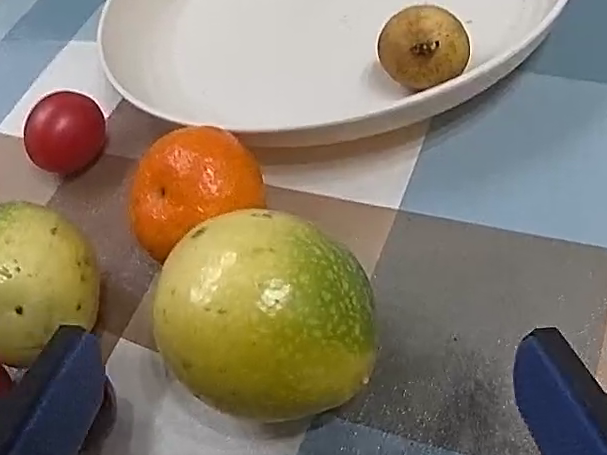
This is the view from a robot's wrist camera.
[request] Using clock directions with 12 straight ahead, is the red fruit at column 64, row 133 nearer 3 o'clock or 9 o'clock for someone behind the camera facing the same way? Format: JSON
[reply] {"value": "9 o'clock"}
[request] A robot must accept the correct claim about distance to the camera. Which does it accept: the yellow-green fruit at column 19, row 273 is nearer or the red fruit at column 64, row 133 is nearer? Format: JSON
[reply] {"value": "the yellow-green fruit is nearer"}
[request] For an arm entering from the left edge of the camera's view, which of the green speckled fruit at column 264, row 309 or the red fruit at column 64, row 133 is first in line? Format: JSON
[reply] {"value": "the red fruit"}
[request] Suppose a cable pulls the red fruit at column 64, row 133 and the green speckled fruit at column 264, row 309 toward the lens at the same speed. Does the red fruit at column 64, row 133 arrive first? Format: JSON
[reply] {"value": "no"}
